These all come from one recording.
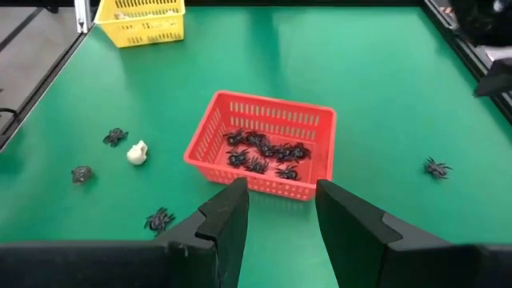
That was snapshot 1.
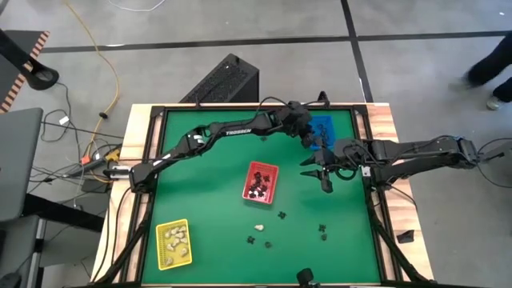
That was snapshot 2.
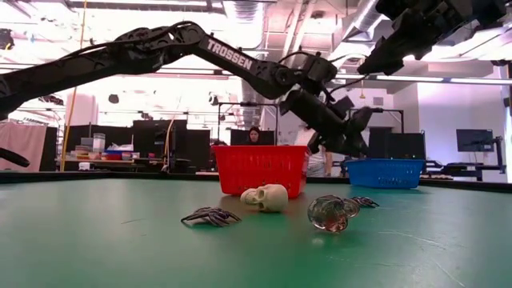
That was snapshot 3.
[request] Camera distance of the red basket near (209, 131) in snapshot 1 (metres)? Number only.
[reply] 0.318
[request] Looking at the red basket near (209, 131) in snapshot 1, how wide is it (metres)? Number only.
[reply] 0.153
